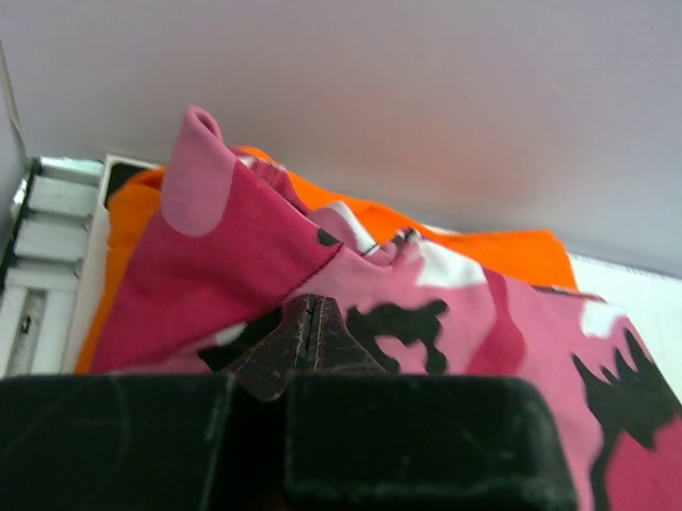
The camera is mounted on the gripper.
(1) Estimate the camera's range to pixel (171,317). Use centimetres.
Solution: 17.1 cm
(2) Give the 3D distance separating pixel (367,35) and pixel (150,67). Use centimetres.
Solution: 10.5 cm
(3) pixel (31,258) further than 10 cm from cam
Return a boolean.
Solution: true
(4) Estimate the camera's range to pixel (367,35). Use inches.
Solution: 7.7 in
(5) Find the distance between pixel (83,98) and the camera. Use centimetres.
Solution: 21.2 cm
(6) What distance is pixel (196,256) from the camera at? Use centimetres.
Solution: 17.1 cm
